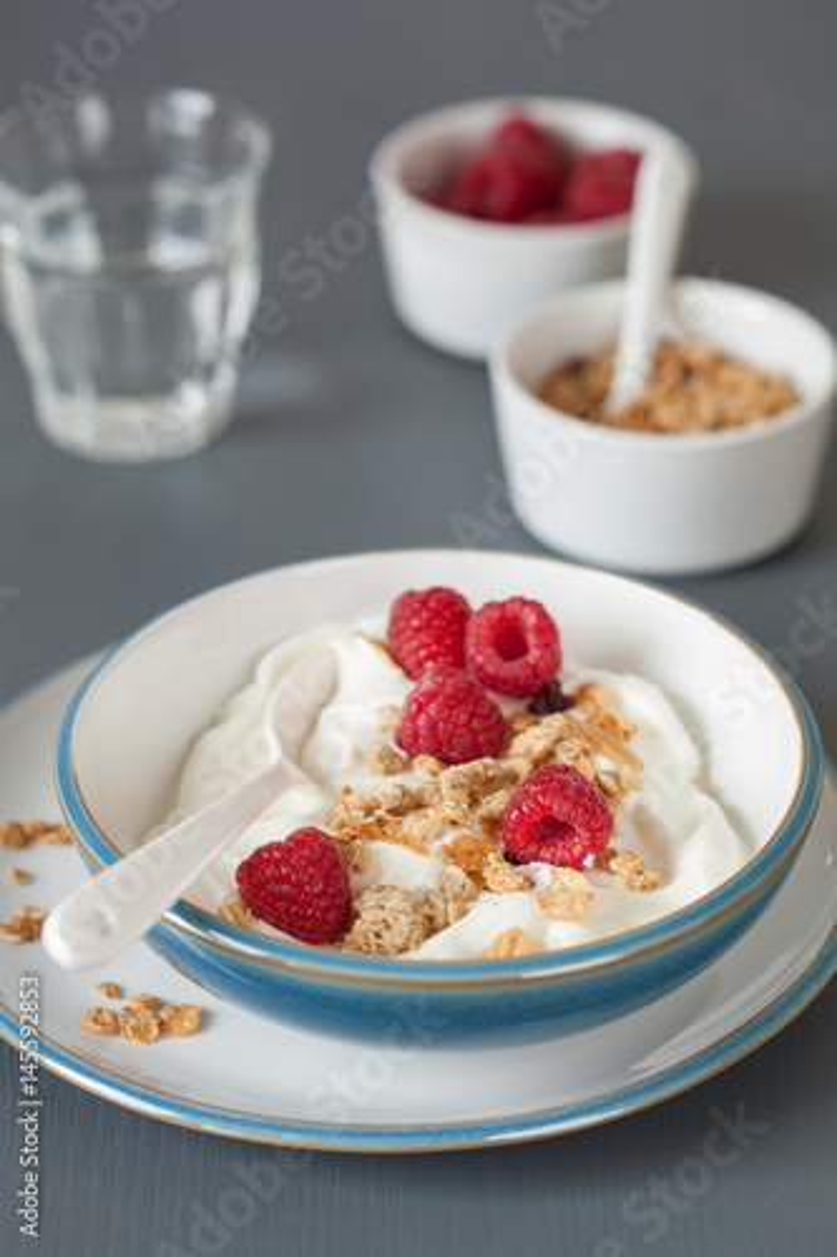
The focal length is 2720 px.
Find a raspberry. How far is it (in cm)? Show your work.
Position in the image: (297, 886)
Endpoints: (255, 850), (345, 923)
Size in the image = sqrt((345 - 255)^2 + (923 - 850)^2) = 116 px
True size ≈ 2.3 cm
Distance from the camera = focal length * true size / size in the image = 2720 * 2.3 / 116 = 53.9 cm
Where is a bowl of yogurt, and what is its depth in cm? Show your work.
Position in the image: (436, 823)
Endpoints: (59, 770), (813, 815)
Size in the image = sqrt((813 - 59)^2 + (815 - 770)^2) = 755 px
True size ≈ 15.8 cm
Distance from the camera = focal length * true size / size in the image = 2720 * 15.8 / 755 = 56.9 cm
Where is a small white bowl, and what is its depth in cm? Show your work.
Position in the image: (486, 255)
Endpoints: (390, 292), (647, 119)
Size in the image = sqrt((647 - 390)^2 + (292 - 119)^2) = 310 px
True size ≈ 9.3 cm
Distance from the camera = focal length * true size / size in the image = 2720 * 9.3 / 310 = 81.6 cm
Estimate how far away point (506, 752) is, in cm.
59.2
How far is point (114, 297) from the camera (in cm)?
77.1
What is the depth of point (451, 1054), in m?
0.529
